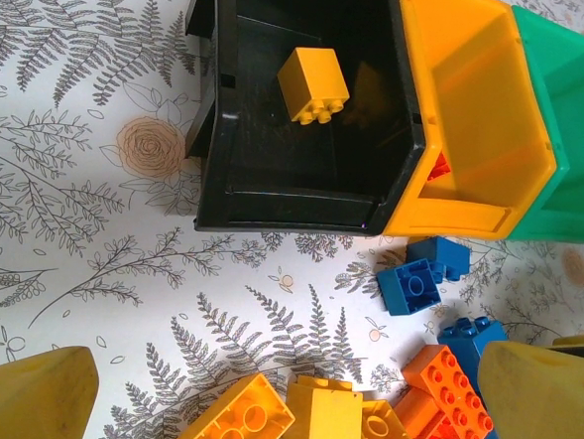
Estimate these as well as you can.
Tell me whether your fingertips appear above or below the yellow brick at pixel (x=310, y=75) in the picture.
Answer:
below
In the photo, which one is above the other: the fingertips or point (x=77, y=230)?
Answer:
point (x=77, y=230)
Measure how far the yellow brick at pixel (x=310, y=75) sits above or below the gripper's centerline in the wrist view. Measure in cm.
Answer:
up by 4.6 centimeters
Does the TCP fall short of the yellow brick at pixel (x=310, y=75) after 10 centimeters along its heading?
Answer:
yes
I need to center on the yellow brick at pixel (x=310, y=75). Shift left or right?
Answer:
right
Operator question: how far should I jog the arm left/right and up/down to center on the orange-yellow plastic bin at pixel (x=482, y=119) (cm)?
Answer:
right by 16.1 centimeters; up by 0.9 centimeters
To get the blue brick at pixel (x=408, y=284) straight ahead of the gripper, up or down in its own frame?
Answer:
down
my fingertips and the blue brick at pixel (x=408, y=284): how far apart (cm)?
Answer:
18.5 centimeters
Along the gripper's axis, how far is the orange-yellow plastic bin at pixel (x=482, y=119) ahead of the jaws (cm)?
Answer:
24.6 centimeters
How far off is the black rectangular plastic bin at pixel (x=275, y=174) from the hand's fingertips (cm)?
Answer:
17.8 centimeters
